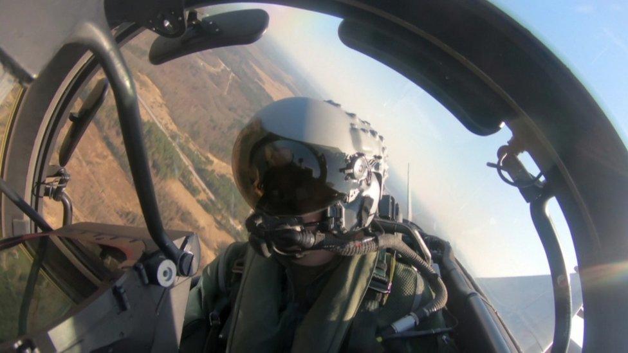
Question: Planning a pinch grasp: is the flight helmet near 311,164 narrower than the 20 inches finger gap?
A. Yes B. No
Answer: A

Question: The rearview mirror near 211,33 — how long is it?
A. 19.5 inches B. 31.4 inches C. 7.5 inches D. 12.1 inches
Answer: C

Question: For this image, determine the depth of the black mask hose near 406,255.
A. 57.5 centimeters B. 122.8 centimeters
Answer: B

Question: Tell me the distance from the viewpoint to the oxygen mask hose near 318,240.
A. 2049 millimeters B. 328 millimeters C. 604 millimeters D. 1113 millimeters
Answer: D

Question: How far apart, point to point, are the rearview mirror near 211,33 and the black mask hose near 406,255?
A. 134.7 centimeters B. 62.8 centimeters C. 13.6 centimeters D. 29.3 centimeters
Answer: B

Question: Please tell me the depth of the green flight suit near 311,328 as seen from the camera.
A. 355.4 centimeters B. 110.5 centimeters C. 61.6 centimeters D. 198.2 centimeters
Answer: B

